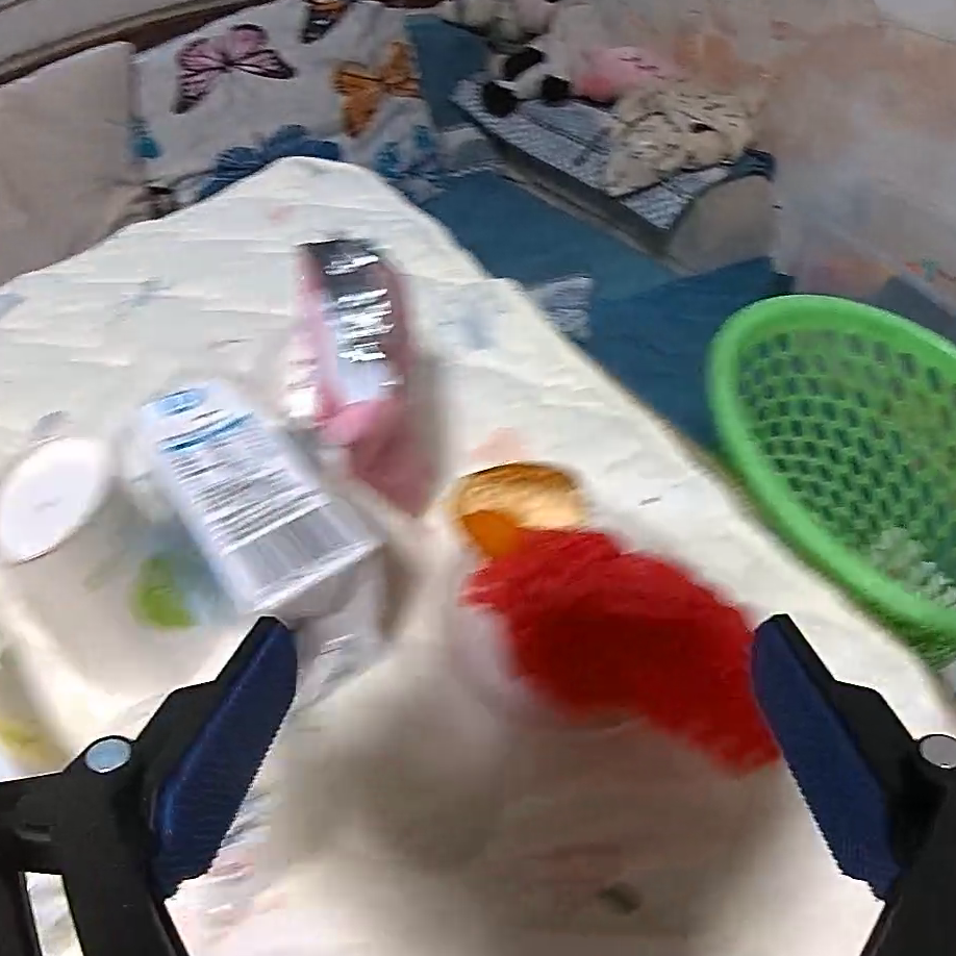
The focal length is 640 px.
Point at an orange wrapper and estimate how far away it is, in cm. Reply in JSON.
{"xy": [527, 499], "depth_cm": 21.6}
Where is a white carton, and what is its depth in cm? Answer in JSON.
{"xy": [251, 494], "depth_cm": 18.3}
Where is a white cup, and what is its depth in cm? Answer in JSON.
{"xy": [48, 488], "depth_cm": 15.8}
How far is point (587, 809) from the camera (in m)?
0.181
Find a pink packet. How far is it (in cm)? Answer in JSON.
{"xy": [355, 358], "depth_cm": 20.8}
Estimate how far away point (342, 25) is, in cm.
94.7
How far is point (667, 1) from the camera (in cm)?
99.6
